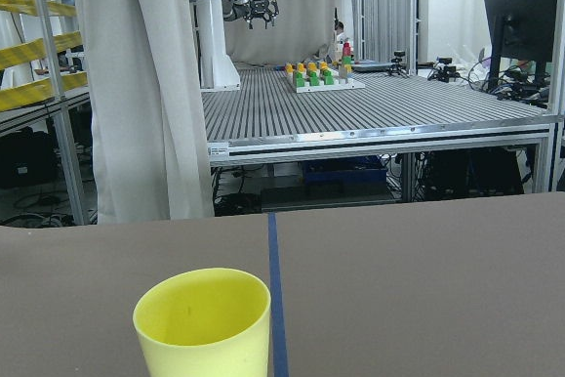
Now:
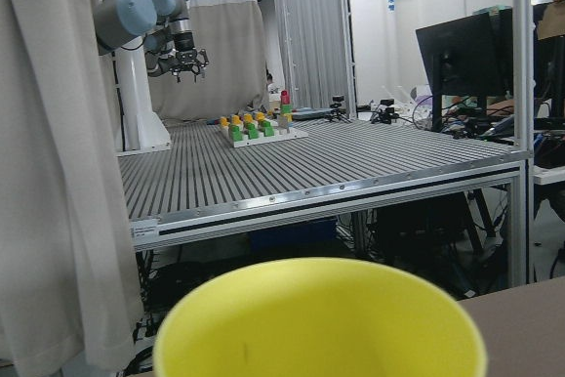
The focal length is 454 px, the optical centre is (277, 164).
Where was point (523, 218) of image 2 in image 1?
[547, 175]
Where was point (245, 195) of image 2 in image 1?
[300, 131]
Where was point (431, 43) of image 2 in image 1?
[497, 4]
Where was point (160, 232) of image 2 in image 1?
[230, 153]
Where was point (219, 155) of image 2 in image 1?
[282, 98]
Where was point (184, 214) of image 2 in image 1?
[250, 141]
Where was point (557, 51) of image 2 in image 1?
out of view
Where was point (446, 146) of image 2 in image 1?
[487, 106]
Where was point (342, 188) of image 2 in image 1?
[382, 132]
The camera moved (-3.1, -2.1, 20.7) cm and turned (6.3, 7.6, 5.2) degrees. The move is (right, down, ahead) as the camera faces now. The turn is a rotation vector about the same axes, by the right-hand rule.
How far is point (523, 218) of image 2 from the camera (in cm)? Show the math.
In image 1: (547, 175)
Lens distortion: small
With the camera's turn undone = (547, 175) rotated by (-6.3, -7.6, -5.2) degrees = (474, 202)
Shift in x = 474 - 523 = -49 px
Pixels from centre = 474 - 277 = 197 px
Depth = (focal length * move right - pixels from centre * move ahead) / shift = (454 * (-3.1) - 197 * 20.7) / (-49) = (-1407.4 - 4077.9) / (-49) = -5485.3 / (-49) = 111.9 cm
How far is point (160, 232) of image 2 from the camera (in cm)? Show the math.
In image 1: (230, 153)
Lens distortion: small
With the camera's turn undone = (230, 153) rotated by (-6.3, -7.6, -5.2) degrees = (169, 211)
Shift in y = 211 - 232 = -21 px
Pixels from centre = 211 - 164 = 47 px
Depth = (focal length * move down - pixels from centre * move ahead) / shift = (454 * (-2.1) - 47 * 20.7) / (-21) = (-953.4 - 972.9) / (-21) = -1926.3 / (-21) = 91.7 cm
